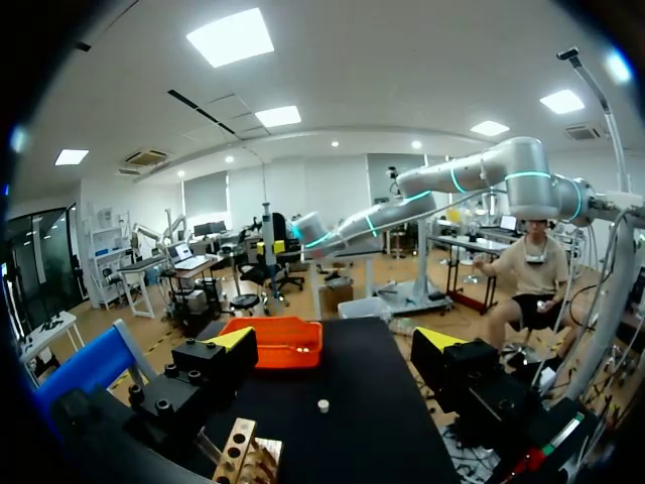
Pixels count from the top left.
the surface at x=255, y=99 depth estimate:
2.0 m
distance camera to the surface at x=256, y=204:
5.1 m
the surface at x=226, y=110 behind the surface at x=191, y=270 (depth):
0.3 m
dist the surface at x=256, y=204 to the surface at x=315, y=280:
4.0 m
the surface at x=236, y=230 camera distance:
5.2 m
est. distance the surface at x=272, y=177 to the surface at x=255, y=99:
3.0 m
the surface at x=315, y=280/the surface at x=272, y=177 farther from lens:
the surface at x=272, y=177
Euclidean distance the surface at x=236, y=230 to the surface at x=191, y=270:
3.8 m
